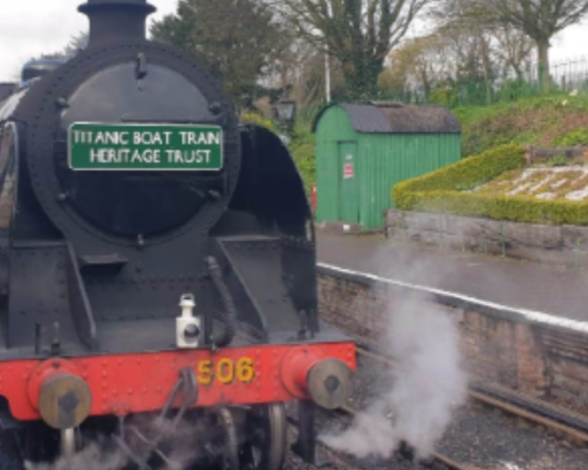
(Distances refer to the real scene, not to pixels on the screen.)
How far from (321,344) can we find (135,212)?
1435 millimetres

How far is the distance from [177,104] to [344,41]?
17.5 meters

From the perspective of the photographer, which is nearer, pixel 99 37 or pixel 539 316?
pixel 99 37

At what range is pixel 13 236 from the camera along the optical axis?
520cm

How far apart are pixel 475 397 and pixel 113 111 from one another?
14.9 feet

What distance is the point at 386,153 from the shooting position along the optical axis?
59.6 feet

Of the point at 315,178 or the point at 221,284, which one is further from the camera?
the point at 315,178

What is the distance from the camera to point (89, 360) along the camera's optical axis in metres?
4.79

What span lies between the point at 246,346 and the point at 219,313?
0.70 meters

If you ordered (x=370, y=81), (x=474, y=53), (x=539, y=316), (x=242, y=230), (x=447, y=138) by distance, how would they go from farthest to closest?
(x=370, y=81) → (x=447, y=138) → (x=539, y=316) → (x=242, y=230) → (x=474, y=53)

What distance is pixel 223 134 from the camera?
5.97 m

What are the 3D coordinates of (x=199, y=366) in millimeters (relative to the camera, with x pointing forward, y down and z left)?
(5062, 740, 537)

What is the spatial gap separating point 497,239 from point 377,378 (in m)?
2.05

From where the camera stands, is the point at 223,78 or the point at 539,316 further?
the point at 223,78

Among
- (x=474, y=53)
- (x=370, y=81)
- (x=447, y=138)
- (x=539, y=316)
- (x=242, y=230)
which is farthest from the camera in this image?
(x=370, y=81)

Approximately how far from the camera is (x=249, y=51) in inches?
1035

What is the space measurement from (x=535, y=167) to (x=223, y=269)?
3995 mm

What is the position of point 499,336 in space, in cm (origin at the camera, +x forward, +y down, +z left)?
(844, 92, -188)

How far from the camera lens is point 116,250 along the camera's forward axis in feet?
18.6

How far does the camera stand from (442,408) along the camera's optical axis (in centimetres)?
831

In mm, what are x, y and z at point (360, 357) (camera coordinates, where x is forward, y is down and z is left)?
(10346, 1382, -750)

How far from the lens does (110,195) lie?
552 centimetres

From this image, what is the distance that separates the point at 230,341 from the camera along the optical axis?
5.09 metres
